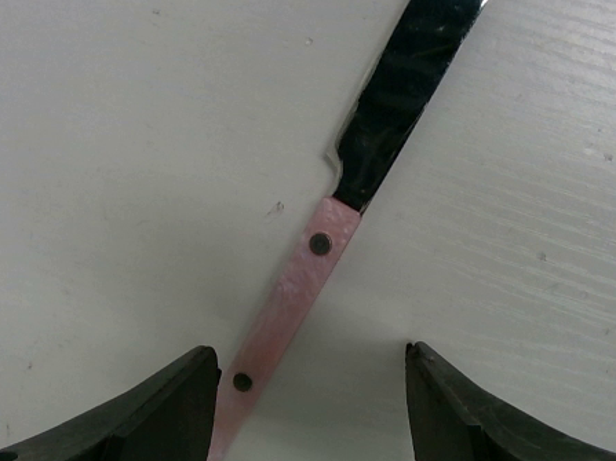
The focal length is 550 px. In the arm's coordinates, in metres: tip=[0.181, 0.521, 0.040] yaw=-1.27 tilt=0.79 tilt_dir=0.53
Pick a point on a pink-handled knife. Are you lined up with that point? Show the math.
Pink-handled knife: pixel (301, 299)
Spot straight below the gripper: (318, 350)
Offset right in the picture ~ -0.004 m
Offset up in the picture ~ 0.015 m
Picture right, in the arm's axes = (cos(yaw), sin(yaw)) = (cos(-1.27), sin(-1.27)) = (0.296, -0.955)
Picture up, in the arm's axes = (-sin(yaw), cos(yaw)) = (0.955, 0.296)
Move = offset right * picture right + offset up * picture up = -0.004 * (0.296, -0.955) + 0.015 * (0.955, 0.296) = (0.013, 0.008) m
Target = tip + move = (0.181, 0.521) + (0.013, 0.008) = (0.194, 0.529) m
Length of the move = sqrt(0.013**2 + 0.008**2) = 0.015 m
Lined up (within 0.02 m)? 0.015 < 0.02, so yes
